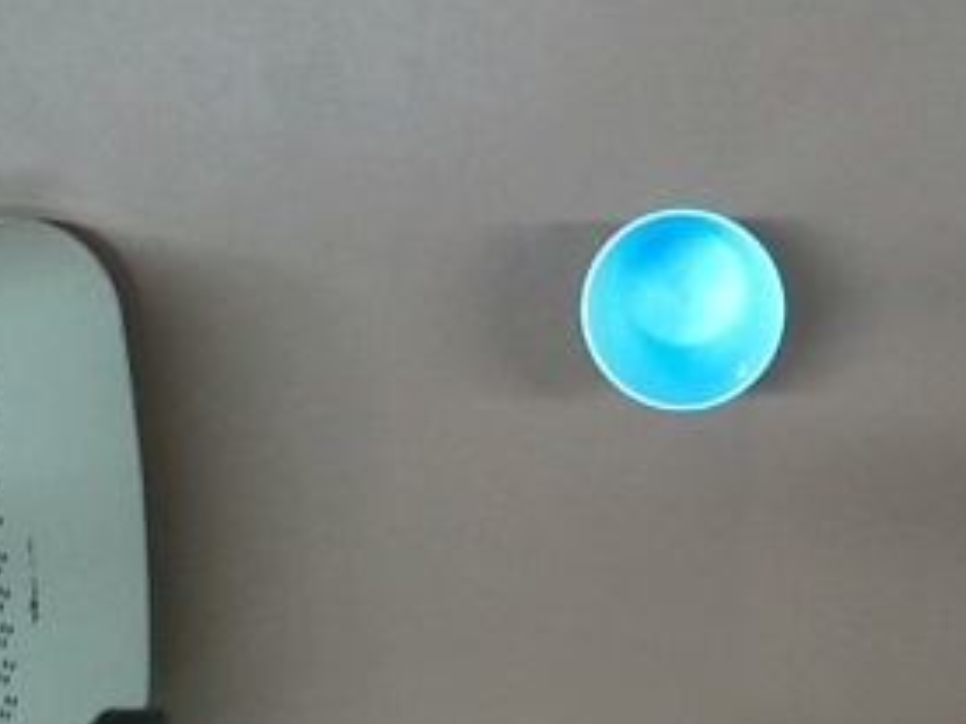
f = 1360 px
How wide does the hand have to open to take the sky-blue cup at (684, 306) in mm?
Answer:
82 millimeters
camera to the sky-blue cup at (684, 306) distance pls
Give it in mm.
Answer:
591 millimeters
